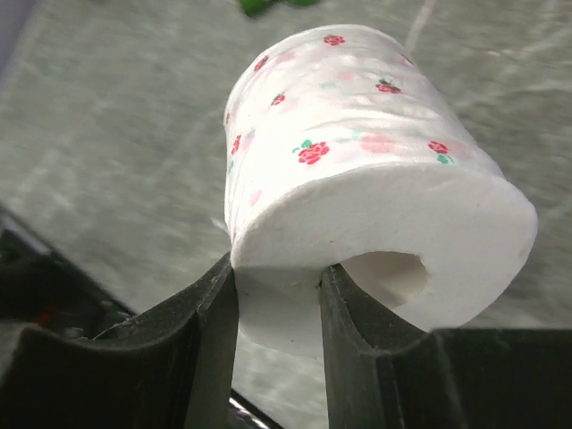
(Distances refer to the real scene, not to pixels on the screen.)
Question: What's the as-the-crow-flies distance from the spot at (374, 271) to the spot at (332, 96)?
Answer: As the crow flies, the spot at (374, 271) to the spot at (332, 96) is 0.066 metres.

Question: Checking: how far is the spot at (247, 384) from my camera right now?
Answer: The estimated depth of the spot at (247, 384) from the camera is 0.354 metres.

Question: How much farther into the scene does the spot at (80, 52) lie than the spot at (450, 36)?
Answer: The spot at (80, 52) sits deeper in the scene than the spot at (450, 36), by 0.173 metres.

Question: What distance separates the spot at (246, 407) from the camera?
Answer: The spot at (246, 407) has a depth from the camera of 0.350 metres.

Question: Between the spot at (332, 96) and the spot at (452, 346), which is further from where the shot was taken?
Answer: Of the spot at (452, 346) and the spot at (332, 96), the one with the larger depth is the spot at (332, 96).

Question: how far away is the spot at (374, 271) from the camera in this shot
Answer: The picture puts the spot at (374, 271) at a depth of 0.146 metres.

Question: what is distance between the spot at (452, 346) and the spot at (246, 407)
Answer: The estimated distance from the spot at (246, 407) to the spot at (452, 346) is 0.360 metres.

